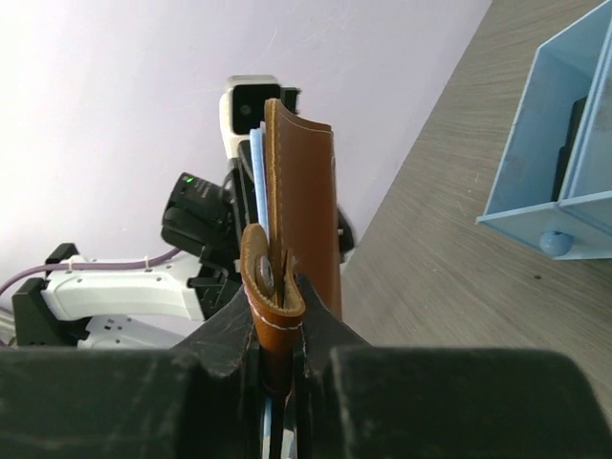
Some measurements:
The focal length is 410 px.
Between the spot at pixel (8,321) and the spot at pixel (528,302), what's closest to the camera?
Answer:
spot at pixel (528,302)
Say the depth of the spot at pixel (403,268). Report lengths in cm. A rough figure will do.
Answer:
56
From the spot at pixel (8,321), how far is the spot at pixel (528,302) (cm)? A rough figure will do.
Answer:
82
